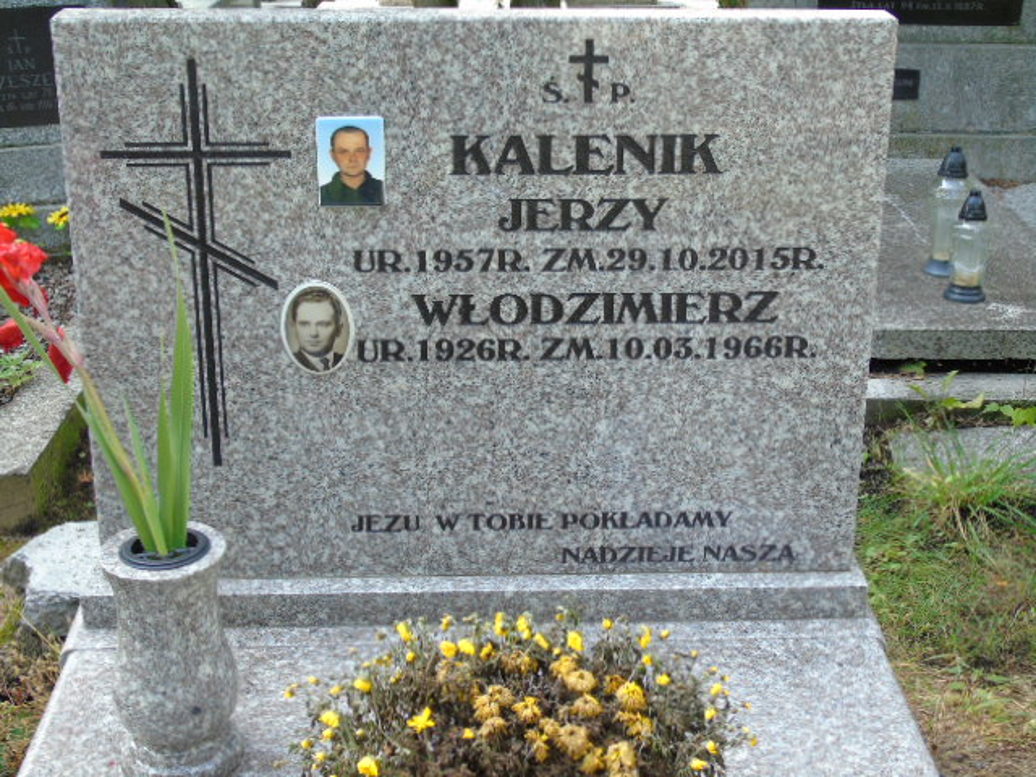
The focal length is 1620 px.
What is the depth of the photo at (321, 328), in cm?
199.0
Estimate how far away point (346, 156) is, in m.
1.978
